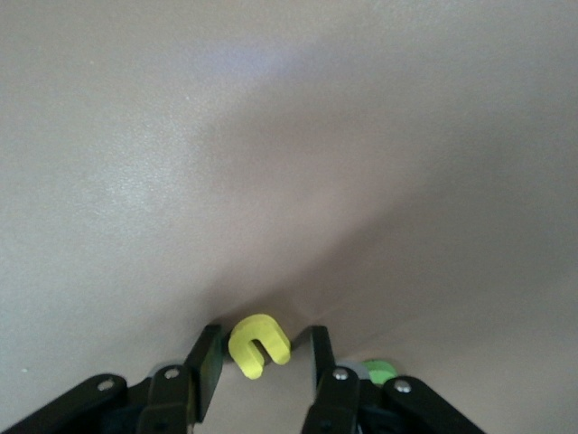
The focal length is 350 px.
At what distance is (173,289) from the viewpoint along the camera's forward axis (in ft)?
0.50

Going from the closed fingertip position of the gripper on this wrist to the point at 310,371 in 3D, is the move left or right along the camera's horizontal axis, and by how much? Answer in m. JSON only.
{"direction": "right", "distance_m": 0.020}

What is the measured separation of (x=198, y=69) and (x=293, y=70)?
36 millimetres

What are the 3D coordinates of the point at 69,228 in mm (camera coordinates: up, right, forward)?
(-4, -93, 146)

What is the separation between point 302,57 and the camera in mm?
133

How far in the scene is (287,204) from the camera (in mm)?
144

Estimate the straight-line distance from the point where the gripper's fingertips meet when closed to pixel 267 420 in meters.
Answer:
0.04

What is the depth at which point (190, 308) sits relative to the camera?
6.05 inches

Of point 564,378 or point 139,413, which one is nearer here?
point 139,413

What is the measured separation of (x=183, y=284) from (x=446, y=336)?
12.0cm

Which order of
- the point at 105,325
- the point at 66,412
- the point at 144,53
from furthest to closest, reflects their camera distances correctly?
the point at 105,325, the point at 144,53, the point at 66,412

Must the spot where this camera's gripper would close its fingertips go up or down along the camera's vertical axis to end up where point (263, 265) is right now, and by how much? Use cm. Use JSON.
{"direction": "up", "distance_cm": 4.0}

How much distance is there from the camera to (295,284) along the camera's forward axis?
152 mm

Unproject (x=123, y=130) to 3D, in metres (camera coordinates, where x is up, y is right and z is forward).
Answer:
(0.035, -0.067, 0.138)

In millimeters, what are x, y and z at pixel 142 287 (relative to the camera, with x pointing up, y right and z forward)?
(-30, -65, 151)

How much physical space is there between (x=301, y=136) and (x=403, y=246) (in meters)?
0.06

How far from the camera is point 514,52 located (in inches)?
5.25

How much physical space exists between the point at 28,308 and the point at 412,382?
16.1 cm

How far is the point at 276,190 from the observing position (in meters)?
0.14

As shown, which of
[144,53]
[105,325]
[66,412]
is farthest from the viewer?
[105,325]

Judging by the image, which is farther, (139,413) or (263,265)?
(263,265)

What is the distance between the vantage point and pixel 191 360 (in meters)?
0.13

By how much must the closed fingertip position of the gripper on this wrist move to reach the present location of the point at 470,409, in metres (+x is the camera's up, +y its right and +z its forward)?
(-0.031, 0.097, 0.001)

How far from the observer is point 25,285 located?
0.15 m

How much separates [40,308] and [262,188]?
11.3cm

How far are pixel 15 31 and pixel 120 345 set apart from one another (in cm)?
13.3

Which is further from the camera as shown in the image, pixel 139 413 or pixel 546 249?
pixel 546 249
